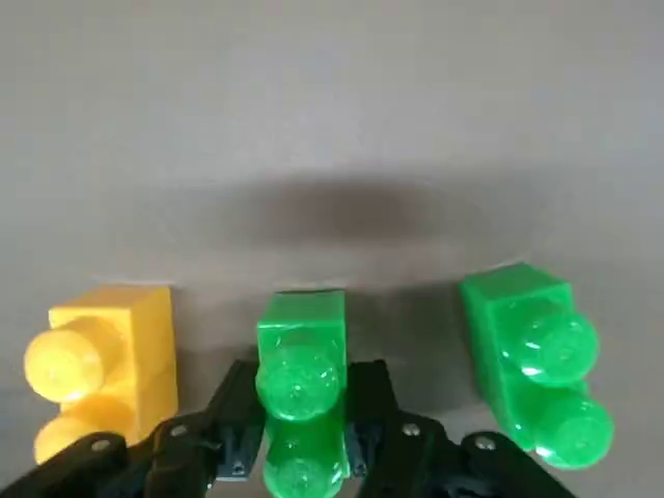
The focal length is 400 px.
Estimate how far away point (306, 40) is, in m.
0.164
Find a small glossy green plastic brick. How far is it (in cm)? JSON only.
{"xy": [535, 347], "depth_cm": 12.9}
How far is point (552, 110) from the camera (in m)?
0.167
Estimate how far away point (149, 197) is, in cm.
17.5
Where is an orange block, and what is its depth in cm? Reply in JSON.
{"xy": [102, 362], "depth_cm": 13.4}
